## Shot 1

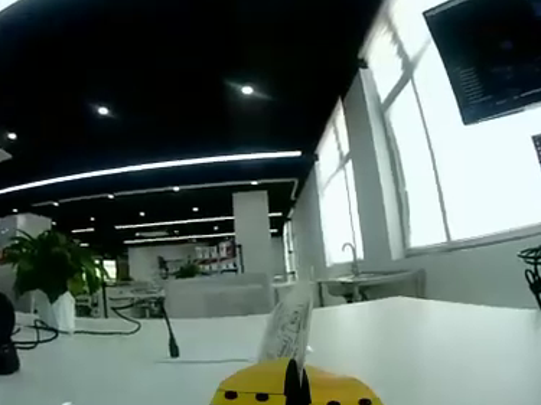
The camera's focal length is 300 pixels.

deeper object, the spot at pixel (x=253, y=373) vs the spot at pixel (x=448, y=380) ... The spot at pixel (x=448, y=380).
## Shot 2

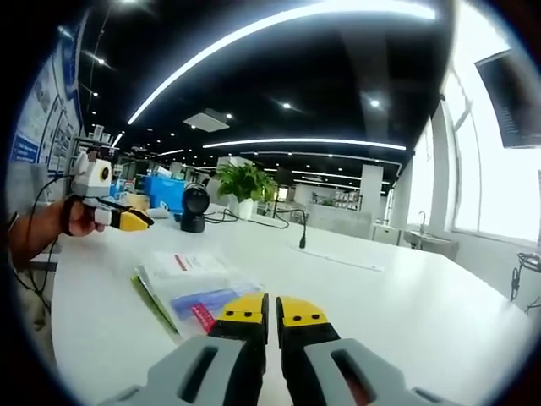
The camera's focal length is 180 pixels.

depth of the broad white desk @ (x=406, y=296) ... 25 cm.
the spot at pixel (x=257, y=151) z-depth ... 532 cm.
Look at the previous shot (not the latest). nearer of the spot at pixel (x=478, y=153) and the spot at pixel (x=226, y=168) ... The spot at pixel (x=478, y=153).
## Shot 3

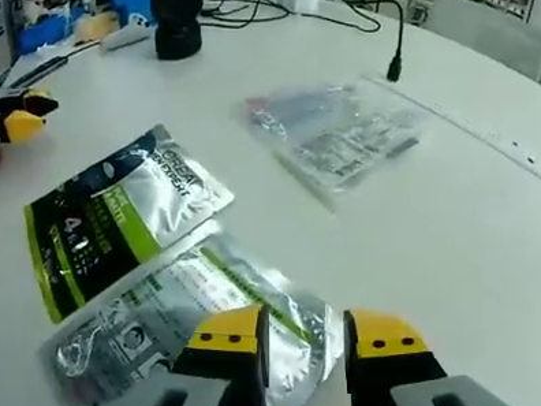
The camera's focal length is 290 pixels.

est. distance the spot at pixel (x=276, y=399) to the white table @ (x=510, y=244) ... 20 cm.
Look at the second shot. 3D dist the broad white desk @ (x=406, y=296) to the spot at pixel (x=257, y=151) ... 550 cm.
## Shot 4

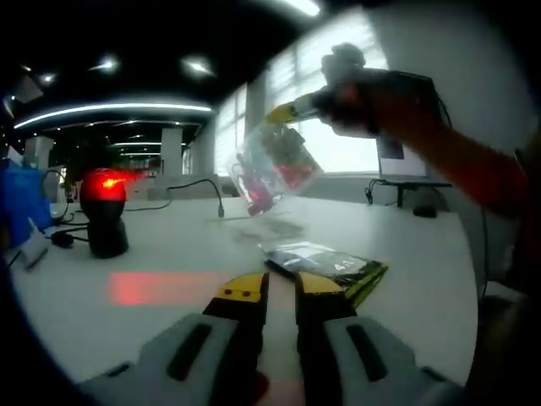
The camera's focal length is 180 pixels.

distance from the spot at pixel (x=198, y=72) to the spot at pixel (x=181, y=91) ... 67 cm.
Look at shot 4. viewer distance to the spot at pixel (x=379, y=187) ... 114 cm.
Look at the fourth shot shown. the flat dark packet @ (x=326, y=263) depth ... 22 cm.
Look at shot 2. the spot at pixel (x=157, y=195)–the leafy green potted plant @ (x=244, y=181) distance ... 45 cm.
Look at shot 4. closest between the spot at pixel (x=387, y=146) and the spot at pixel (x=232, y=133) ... The spot at pixel (x=387, y=146).
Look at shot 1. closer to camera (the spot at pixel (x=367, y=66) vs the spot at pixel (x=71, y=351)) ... The spot at pixel (x=71, y=351).
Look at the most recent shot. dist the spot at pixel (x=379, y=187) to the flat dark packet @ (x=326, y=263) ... 116 cm.
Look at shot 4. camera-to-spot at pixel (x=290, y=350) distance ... 9 cm.
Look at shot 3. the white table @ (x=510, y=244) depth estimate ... 17 cm.
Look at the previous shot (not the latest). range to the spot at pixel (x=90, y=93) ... 33 cm.
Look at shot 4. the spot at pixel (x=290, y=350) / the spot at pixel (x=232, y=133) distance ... 378 cm.
